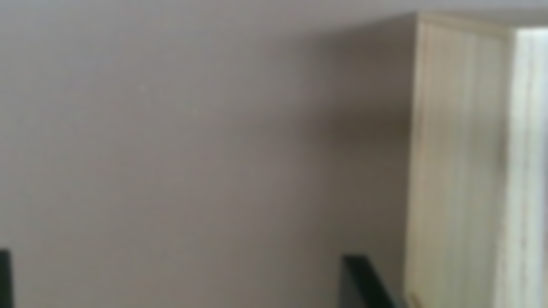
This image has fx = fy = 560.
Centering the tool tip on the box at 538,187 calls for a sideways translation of 26.4 centimetres right.
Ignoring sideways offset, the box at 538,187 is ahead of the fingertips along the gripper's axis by 26.3 centimetres.
